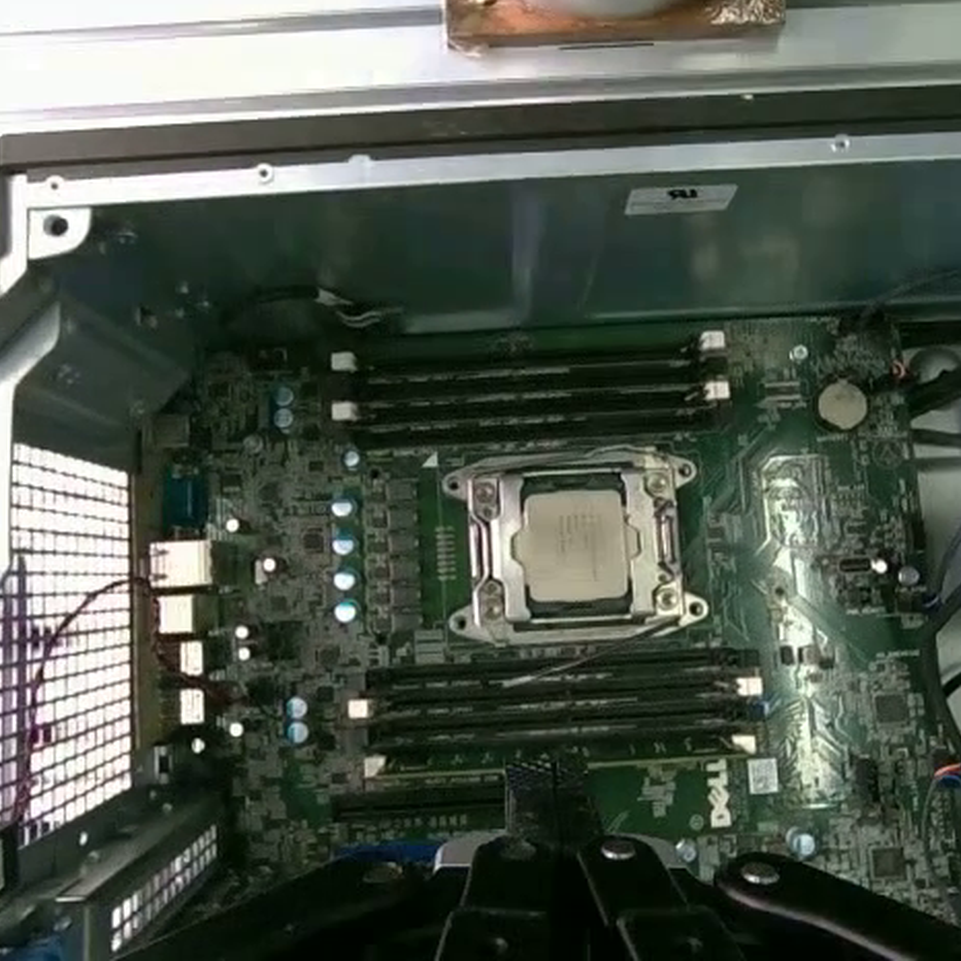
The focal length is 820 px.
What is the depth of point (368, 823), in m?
0.32
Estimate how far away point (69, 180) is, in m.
0.19
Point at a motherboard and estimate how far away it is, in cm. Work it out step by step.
Position in the image: (621, 549)
Edge pixels: (202, 637), (917, 615)
Apparent span = √((917 − 202)² + (637 − 615)²) = 715 px
Physical span ≈ 28.5 cm
Distance from the camera = focal length × physical span / apparent span = 820 × 28.5 / 715 = 32.7 cm
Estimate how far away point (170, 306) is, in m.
0.27
